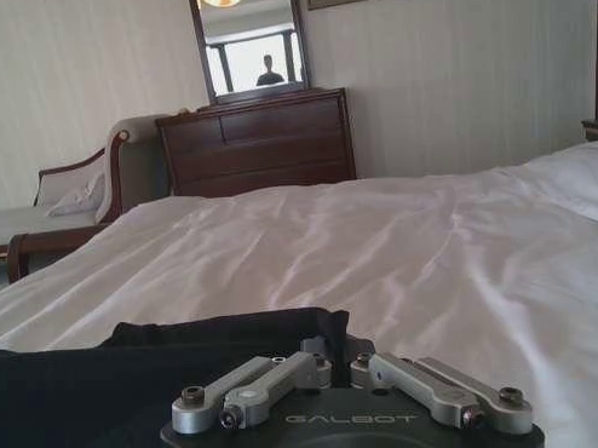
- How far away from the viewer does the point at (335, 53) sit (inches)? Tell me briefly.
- Along the camera's viewing axis, the point at (335, 53) is 122.8 inches out.
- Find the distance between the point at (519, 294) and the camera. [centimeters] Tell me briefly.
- From where the picture was taken, the point at (519, 294) is about 55.6 centimeters away.
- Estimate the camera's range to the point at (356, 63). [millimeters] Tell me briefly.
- The depth of the point at (356, 63) is 3119 millimeters.
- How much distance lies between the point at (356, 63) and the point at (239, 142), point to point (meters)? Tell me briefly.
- distance from the point at (356, 63) to the point at (239, 142) is roughly 0.955 meters
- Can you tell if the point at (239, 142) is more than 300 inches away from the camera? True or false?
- False
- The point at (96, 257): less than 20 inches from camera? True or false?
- False
